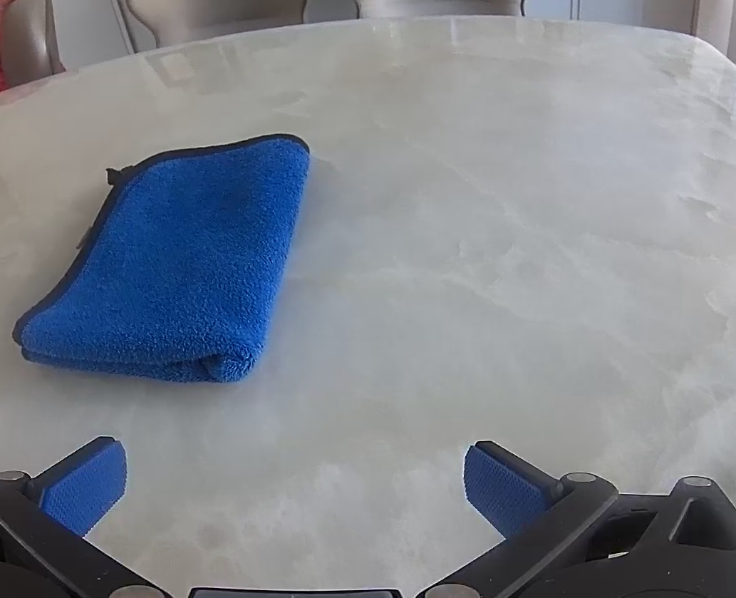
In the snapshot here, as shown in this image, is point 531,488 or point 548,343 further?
point 548,343

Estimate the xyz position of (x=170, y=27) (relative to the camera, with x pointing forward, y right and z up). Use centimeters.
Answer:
(109.6, -45.3, 66.3)

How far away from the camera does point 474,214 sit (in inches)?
12.88

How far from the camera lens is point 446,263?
0.978 feet

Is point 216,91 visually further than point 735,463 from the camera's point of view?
Yes

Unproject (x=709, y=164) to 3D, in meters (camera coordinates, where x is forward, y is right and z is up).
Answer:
(0.361, 0.284, 0.111)

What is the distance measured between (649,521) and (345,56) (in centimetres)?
56.5

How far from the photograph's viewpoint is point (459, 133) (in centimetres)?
40.1

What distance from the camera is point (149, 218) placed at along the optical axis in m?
0.319

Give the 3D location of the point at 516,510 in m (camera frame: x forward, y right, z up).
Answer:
(0.105, 0.033, -0.045)

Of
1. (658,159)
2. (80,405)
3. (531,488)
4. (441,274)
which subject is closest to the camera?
(531,488)

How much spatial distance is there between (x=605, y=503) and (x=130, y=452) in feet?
0.707

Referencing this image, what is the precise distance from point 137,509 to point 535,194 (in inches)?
11.78

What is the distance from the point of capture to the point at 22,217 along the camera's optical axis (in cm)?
38.8

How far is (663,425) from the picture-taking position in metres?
0.215

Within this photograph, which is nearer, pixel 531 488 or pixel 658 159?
pixel 531 488

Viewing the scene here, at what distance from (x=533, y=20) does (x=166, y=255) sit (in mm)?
574

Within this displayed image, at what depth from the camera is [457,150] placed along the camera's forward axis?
382 millimetres

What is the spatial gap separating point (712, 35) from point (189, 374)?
5.086ft

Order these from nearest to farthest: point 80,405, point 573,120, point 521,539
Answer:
1. point 521,539
2. point 80,405
3. point 573,120

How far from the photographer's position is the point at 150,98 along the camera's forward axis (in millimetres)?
534

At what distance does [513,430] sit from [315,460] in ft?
0.287

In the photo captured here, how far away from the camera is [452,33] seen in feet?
1.891
